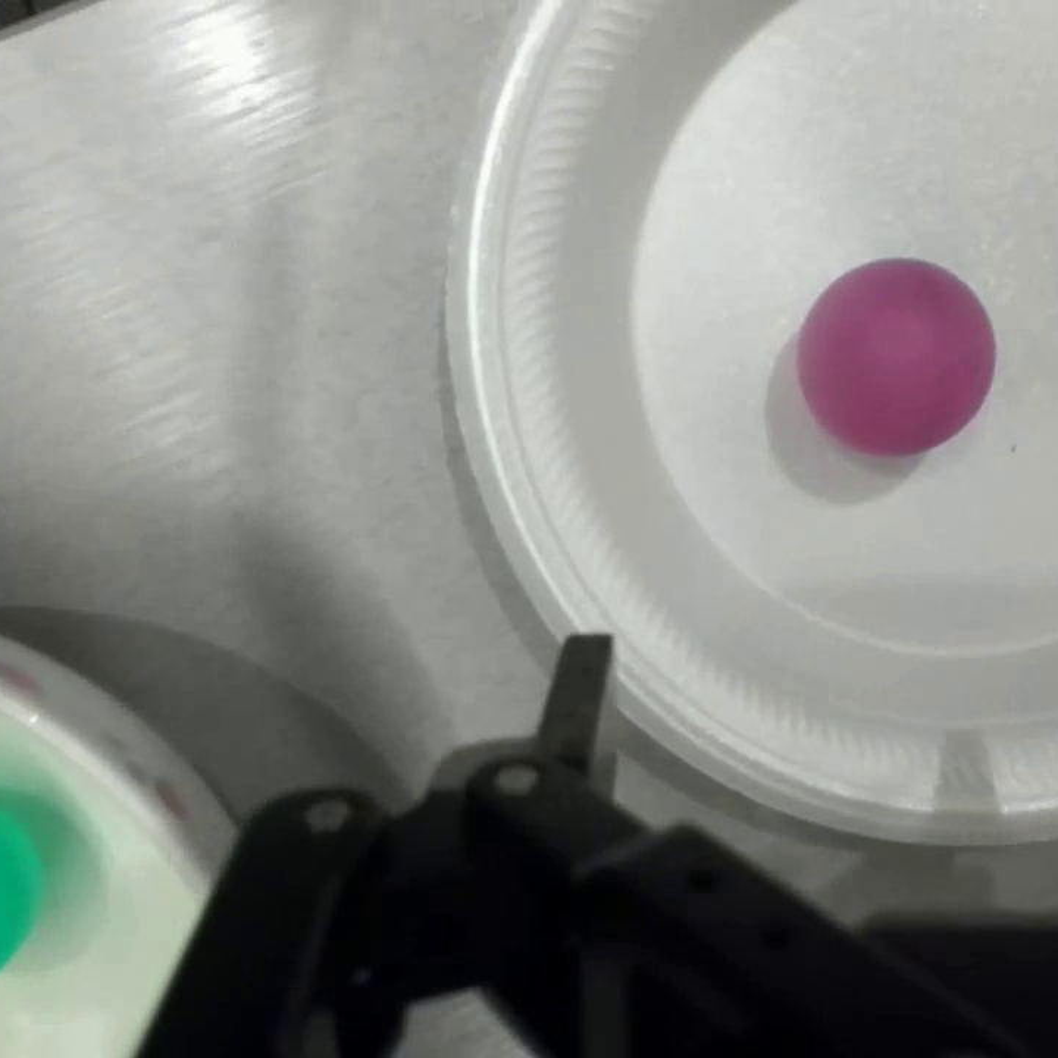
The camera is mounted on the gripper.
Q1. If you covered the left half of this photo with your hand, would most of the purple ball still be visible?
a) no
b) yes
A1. b)

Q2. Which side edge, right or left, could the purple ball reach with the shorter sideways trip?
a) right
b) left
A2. a)

